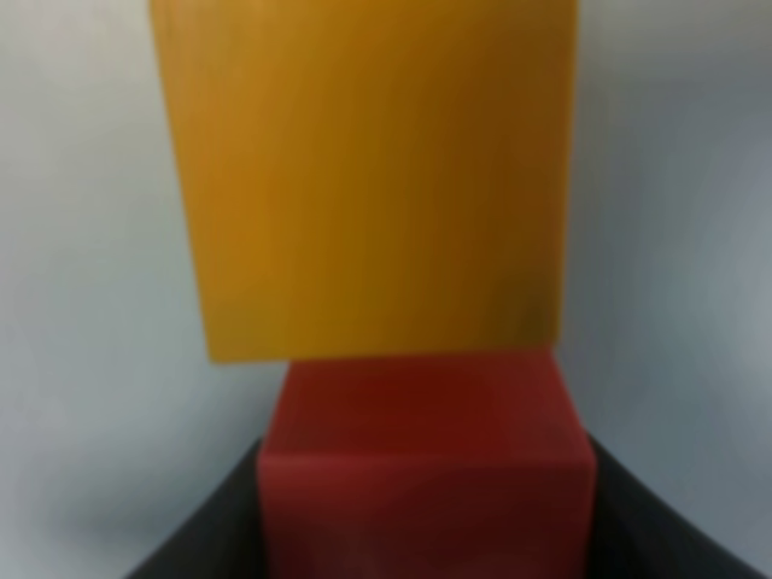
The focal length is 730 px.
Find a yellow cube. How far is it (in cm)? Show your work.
Position in the image: (370, 147)
Edge pixels: (181, 180), (566, 180)
Size in the image = 566 - 181 = 385 px
Actual size: about 4.1 cm
Distance from the camera = focal length * actual size / size in the image = 730 * 4.1 / 385 = 7.8 cm
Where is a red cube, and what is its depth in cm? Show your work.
Position in the image: (422, 467)
Edge pixels: (258, 464), (594, 464)
Size in the image = 594 - 258 = 336 px
Actual size: about 4.5 cm
Distance from the camera = focal length * actual size / size in the image = 730 * 4.5 / 336 = 9.8 cm
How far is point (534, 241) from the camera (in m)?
0.083
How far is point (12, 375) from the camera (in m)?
0.124
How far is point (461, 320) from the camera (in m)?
0.085
